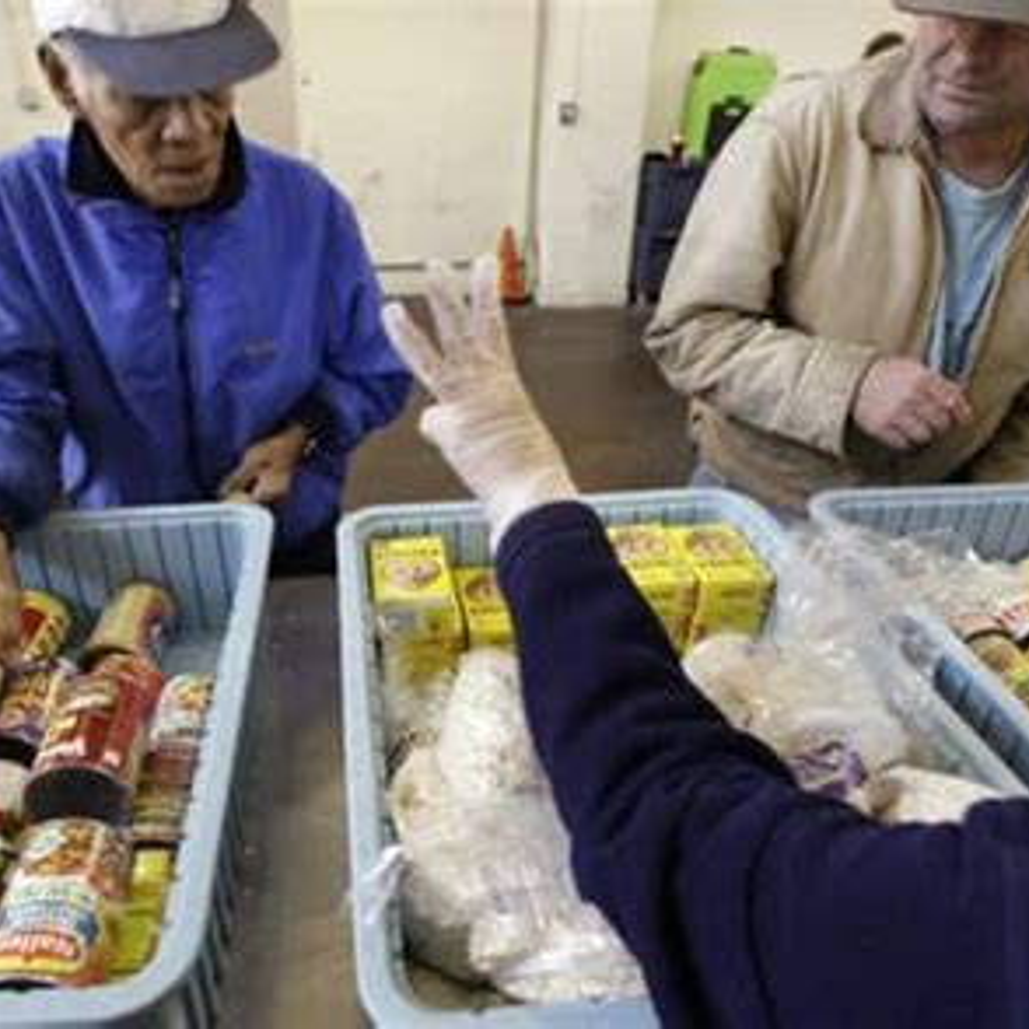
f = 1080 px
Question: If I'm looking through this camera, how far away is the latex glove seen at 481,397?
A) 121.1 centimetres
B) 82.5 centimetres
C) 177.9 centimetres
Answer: B

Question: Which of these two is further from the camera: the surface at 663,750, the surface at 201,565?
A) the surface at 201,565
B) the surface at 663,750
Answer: A

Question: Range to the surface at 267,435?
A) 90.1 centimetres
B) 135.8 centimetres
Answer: B

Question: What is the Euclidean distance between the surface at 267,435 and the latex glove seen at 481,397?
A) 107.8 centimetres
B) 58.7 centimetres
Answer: B

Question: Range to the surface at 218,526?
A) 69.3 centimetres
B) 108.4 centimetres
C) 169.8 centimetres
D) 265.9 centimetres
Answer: B

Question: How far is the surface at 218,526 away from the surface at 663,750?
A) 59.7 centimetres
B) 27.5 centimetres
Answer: A

